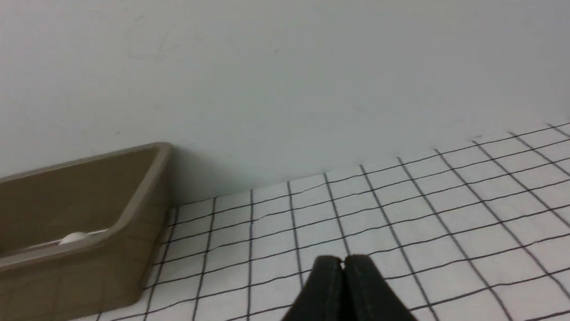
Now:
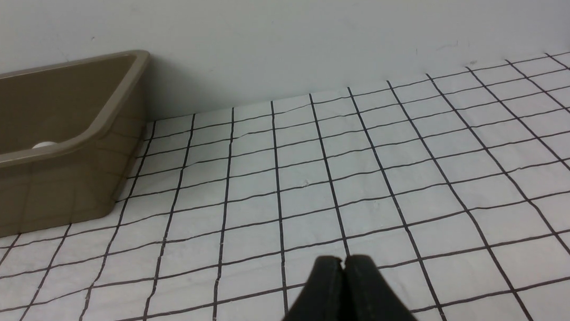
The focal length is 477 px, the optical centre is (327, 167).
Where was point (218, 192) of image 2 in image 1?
[241, 276]
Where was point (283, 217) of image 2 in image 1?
hidden
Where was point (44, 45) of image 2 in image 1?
[74, 140]
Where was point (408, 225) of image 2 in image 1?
[432, 305]
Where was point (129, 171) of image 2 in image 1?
[155, 257]
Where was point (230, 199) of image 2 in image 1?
[253, 282]
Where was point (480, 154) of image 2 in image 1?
[496, 228]
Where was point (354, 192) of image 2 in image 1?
hidden
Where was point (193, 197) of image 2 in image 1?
[217, 282]
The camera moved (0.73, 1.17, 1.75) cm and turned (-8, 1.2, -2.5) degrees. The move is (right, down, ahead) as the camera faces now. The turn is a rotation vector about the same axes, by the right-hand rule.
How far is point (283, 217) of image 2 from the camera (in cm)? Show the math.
Match in image 1: hidden, so can't triangulate
Depth ≈ 39.5 cm
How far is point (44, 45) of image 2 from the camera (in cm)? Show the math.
Match in image 1: (74, 140)
Lens distortion: small
Without the rotation = (74, 140) rotated by (8, -1.2, 2.5) degrees = (59, 60)
Disparity in x = 59 - 44 = 15 px
Pixels from centre = 59 - 327 = -268 px
Depth = (focal length × move right - pixels from centre × move ahead) / disparity = (477 × 0.73 - (-268) × 1.75) / 15 = (348.21 - (-469)) / 15 = 817.21 / 15 = 54.5 cm
